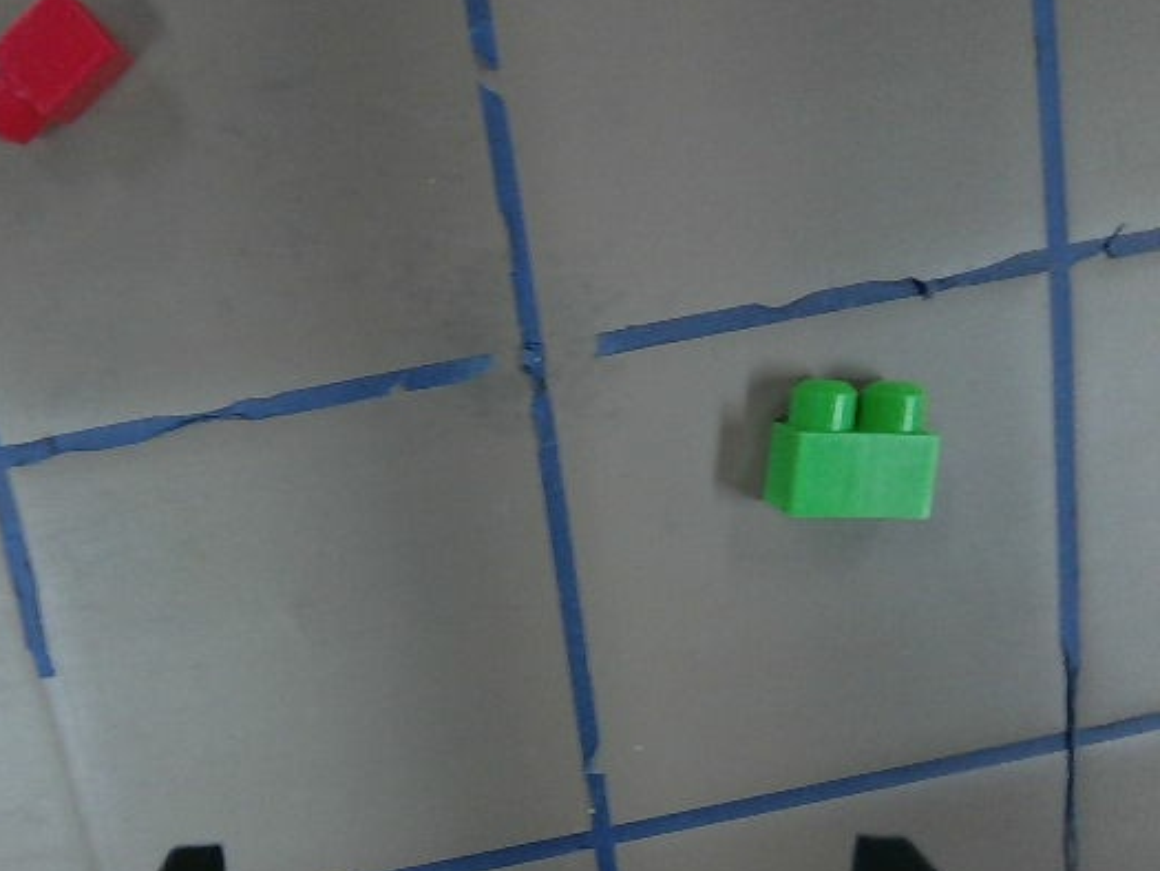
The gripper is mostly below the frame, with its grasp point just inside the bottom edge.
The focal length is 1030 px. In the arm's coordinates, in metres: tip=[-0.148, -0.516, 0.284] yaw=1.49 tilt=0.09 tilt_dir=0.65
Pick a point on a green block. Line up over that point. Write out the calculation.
Green block: at (838, 463)
Where the gripper would land: (446, 511)
Offset right in the picture ≈ 0.164 m
Offset up in the picture ≈ 0.019 m
Picture right, in the arm's axes = (cos(yaw), sin(yaw)) = (cos(1.49), sin(1.49)) = (0.081, 0.997)
Picture up, in the arm's axes = (-sin(yaw), cos(yaw)) = (-0.997, 0.081)
Move = offset right * picture right + offset up * picture up = 0.164 * (0.081, 0.997) + 0.019 * (-0.997, 0.081) = (-0.006, 0.165) m
New position = tip + move = (-0.148, -0.516) + (-0.006, 0.165) = (-0.154, -0.351) m
Distance to move = sqrt((-0.006)^2 + 0.165^2) = 0.165 m
Lined up before the move (within 0.02 m)? 0.165 >= 0.02, so no
